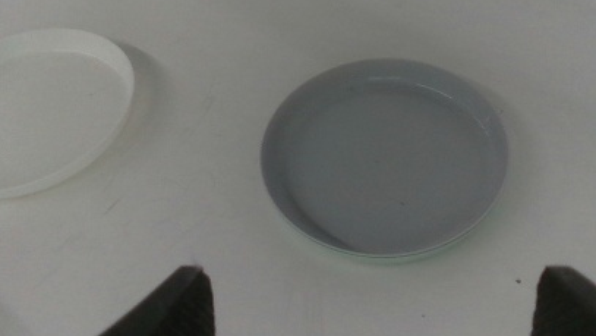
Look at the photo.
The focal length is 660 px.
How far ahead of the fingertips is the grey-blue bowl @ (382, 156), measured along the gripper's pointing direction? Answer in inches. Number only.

14.7

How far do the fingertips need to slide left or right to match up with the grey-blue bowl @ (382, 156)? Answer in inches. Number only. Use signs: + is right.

+1.0

